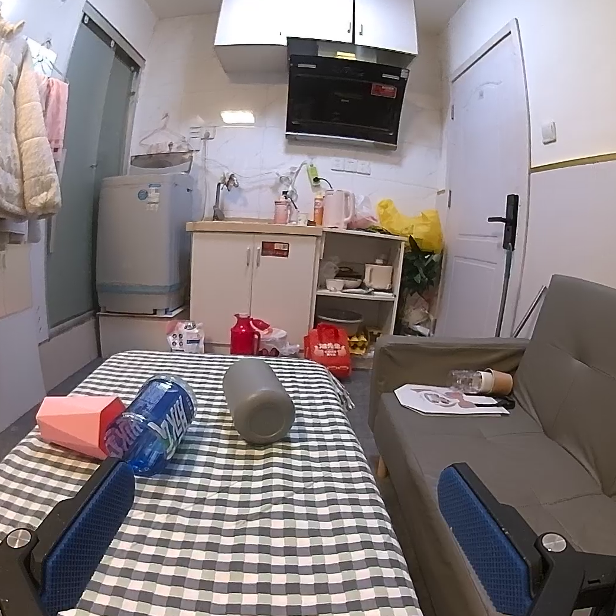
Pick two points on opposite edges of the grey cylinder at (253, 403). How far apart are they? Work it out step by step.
True size: about 6.6 cm
Edge pixels: (232, 418), (282, 385)
Size in the image = sqrt((282 - 232)^2 + (418 - 385)^2) = 60 px
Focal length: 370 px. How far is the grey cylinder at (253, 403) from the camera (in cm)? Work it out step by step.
Distance = focal length * true size / size in the image = 370 * 6.6 / 60 = 40.7 cm
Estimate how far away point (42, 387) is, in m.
1.466
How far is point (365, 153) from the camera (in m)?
2.138
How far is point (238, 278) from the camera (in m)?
2.013
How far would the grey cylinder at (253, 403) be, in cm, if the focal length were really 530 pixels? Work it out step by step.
Distance = focal length * true size / size in the image = 530 * 6.6 / 60 = 58.3 cm
